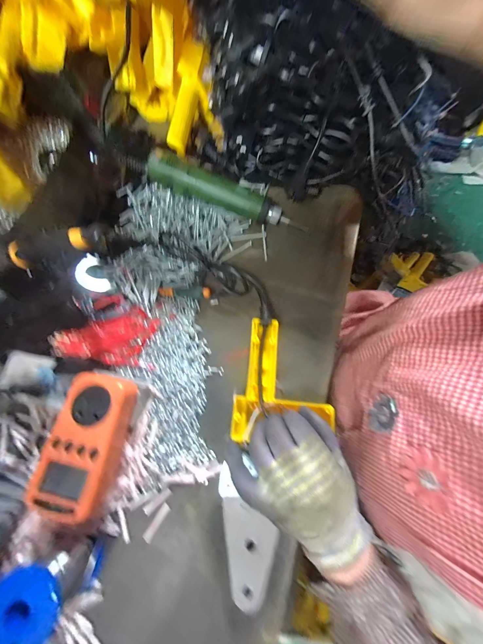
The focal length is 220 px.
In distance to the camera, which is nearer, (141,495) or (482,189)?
(141,495)

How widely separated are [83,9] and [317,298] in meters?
0.443

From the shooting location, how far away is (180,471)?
25.2cm

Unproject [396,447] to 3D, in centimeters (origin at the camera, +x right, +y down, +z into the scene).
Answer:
(13.6, 11.0, 19.0)

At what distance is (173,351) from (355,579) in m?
0.277

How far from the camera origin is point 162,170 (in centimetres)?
30.8

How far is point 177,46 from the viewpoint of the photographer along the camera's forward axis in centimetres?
29.5

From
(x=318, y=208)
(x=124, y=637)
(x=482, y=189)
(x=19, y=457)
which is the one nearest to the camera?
(x=124, y=637)

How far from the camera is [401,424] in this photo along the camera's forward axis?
194mm

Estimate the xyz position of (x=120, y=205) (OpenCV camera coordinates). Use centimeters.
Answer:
(-19.5, -18.8, 35.0)

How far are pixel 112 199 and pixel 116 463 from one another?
1.218ft

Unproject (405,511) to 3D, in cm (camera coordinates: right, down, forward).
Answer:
(13.4, 15.5, 17.8)

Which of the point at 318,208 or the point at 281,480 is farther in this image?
the point at 318,208

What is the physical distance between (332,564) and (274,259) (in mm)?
335

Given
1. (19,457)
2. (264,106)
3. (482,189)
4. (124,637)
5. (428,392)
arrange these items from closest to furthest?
(428,392) < (124,637) < (19,457) < (264,106) < (482,189)

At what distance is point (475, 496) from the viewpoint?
0.460 feet

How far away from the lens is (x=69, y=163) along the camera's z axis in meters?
0.326

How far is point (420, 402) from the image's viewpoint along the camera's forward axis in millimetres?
187

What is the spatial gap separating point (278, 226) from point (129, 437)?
35.1cm

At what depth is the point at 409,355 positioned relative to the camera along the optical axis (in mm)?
209

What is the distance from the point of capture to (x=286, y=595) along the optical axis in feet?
0.716

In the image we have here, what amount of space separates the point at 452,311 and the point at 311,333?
145 mm

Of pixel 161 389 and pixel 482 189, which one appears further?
pixel 482 189
